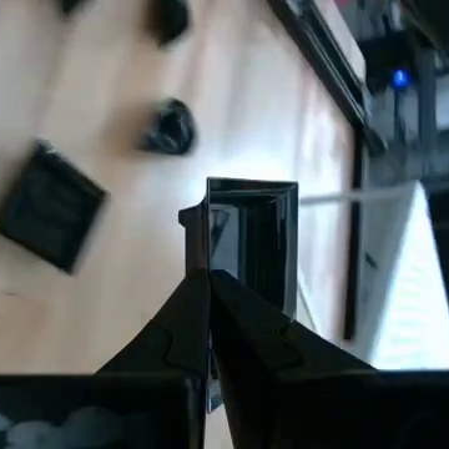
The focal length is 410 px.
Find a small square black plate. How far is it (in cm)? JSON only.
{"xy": [54, 200], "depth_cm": 24.7}
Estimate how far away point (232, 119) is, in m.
0.43
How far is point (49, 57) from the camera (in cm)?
26.6
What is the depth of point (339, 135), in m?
0.66
